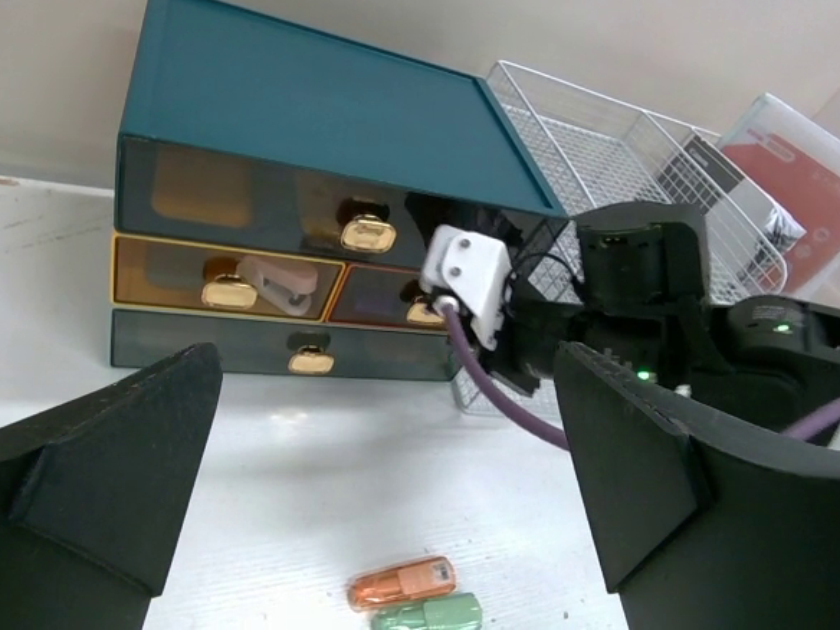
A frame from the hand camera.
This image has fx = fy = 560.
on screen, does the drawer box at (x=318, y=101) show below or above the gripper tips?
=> The drawer box at (x=318, y=101) appears above the gripper tips in the frame.
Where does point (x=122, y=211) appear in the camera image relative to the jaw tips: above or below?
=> Point (x=122, y=211) appears above the jaw tips in the camera image.
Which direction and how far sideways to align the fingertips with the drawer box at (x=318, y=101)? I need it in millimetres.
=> 60 millimetres left.
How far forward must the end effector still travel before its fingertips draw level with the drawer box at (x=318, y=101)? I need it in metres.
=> That'd be 0.304 metres.
